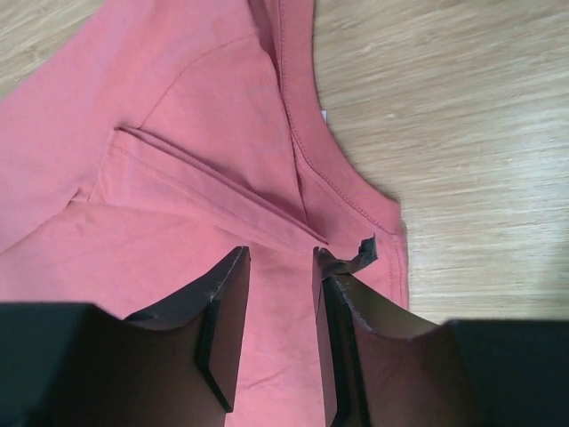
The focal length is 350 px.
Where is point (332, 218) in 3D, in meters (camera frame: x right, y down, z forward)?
(0.032, 0.004, 0.243)

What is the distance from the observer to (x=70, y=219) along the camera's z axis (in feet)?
1.12

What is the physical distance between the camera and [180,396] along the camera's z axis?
0.06 metres

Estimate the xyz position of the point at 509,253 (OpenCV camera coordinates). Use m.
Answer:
(0.136, 0.025, 0.210)

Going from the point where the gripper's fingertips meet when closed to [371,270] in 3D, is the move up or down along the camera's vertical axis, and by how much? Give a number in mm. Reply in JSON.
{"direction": "down", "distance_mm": 23}

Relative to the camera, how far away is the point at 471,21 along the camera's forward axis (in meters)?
0.18

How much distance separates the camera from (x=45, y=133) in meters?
0.32

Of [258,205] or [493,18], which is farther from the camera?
[258,205]

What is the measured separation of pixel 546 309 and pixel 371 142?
0.489 feet

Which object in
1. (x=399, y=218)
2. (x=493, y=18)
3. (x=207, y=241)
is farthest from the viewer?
(x=207, y=241)

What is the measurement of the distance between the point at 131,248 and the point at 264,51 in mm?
215

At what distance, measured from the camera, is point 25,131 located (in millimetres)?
325

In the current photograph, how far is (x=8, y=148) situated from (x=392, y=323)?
1.348 ft

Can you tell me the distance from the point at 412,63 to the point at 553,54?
6.7cm

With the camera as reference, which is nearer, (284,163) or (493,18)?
(493,18)

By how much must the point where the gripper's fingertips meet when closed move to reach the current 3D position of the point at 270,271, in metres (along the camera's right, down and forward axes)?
(-0.009, 0.028, 0.127)

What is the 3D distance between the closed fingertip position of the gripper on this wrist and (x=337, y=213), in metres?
0.10

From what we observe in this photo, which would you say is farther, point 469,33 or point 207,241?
point 207,241

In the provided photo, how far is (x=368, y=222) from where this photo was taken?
0.23m

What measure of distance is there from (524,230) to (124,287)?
1.112 ft

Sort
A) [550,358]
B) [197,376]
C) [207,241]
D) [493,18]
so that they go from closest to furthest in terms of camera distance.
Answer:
[550,358] → [197,376] → [493,18] → [207,241]

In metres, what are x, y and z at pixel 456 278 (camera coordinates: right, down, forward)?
(0.111, 0.043, 0.226)

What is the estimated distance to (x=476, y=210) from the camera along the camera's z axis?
0.21m

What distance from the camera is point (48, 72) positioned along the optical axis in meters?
0.29

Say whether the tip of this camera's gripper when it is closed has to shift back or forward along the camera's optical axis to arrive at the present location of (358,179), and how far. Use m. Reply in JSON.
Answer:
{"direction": "forward", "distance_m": 0.078}

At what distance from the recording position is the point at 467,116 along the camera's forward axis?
19.6 cm

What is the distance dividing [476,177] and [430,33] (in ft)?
0.28
